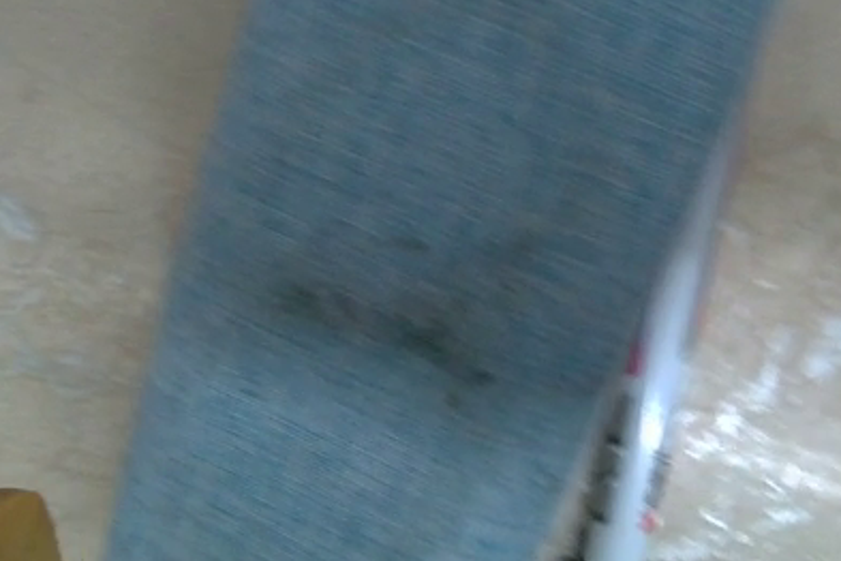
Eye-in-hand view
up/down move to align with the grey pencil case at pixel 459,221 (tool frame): Up by 3 centimetres.
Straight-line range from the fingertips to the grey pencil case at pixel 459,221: 3 centimetres.
